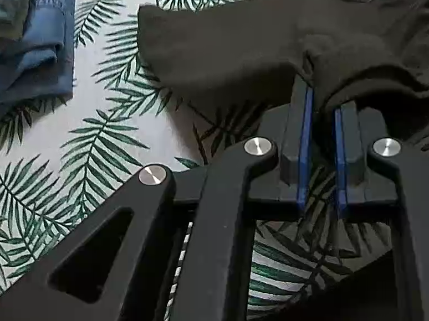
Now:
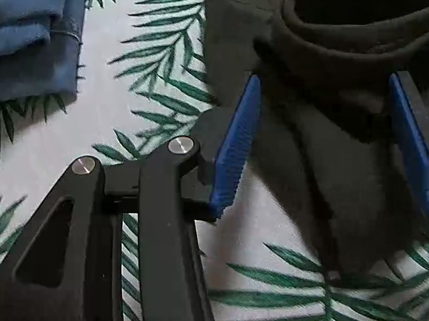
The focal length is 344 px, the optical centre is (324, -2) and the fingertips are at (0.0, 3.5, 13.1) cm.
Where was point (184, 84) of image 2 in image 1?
[136, 82]
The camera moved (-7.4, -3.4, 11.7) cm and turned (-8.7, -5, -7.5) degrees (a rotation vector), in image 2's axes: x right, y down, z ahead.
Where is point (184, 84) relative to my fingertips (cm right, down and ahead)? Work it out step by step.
Same point in image 1: (136, 82)
Lens distortion: significant, but it mostly cancels in the depth
With the camera's turn undone = (136, 82) rotated by (8.7, 5, 7.5) degrees = (171, 4)
Shift in y = 4 - 84 = -80 px
Pixels from centre = 4 - (-2) = 6 px
Depth = (focal length · move down - pixels from centre · move ahead) / shift = (344 · (-3.4) - 6 · 11.7) / (-80) = (-1169.6 - 70.2) / (-80) = -1239.8 / (-80) = 15.5 cm
Right of the camera ≈ -6.8 cm
Down from the camera ≈ 4.2 cm
From the fingertips = (right, down, depth) - fingertips = (-6.8, 4.2, 15.5) - (0.0, 3.5, 13.1) = (-6.8, 0.7, 2.4) cm
Between the fingers? no
